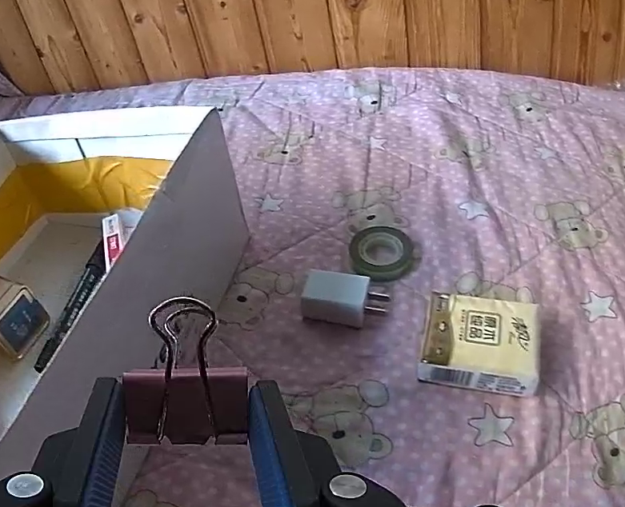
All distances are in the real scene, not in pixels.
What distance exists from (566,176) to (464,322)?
225 mm

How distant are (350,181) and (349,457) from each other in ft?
0.814

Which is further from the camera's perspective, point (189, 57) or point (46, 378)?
point (189, 57)

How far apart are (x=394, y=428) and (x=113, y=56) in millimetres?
624

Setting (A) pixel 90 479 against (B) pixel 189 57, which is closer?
(A) pixel 90 479

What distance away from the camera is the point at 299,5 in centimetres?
54.7

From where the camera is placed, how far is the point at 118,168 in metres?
0.368

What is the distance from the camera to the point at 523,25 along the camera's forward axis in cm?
50.6

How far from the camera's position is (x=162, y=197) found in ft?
0.837

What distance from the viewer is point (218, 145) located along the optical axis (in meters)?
0.320

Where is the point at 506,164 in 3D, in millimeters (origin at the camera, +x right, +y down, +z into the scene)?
(186, -82, 435)

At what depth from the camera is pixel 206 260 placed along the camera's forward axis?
316mm

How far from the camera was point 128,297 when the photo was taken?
0.737 ft

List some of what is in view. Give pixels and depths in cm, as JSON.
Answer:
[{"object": "charger", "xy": [338, 300], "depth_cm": 31.9}, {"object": "pink binder clip", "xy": [186, 396], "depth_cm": 11.6}, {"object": "bed", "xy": [546, 444], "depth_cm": 25.1}]

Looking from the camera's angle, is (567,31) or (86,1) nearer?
(567,31)

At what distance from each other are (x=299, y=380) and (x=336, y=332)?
0.042 meters

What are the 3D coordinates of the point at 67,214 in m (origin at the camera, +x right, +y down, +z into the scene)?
(-0.230, -0.038, 0.424)

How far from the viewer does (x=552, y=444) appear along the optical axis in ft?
0.823
